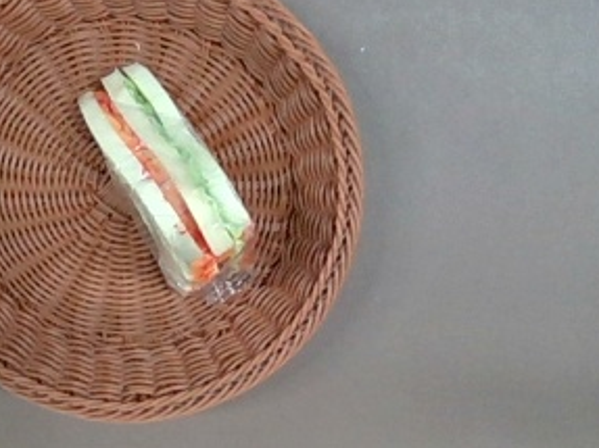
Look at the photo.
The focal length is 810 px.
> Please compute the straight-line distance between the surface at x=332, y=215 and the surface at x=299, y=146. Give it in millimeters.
About 51 millimeters
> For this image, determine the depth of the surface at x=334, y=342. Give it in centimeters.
About 58.2 centimeters
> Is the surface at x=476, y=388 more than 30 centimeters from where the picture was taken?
Yes
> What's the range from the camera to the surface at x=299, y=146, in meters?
About 0.531 meters
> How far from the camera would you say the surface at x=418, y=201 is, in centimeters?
About 57.3 centimeters
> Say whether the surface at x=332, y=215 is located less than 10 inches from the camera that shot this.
No
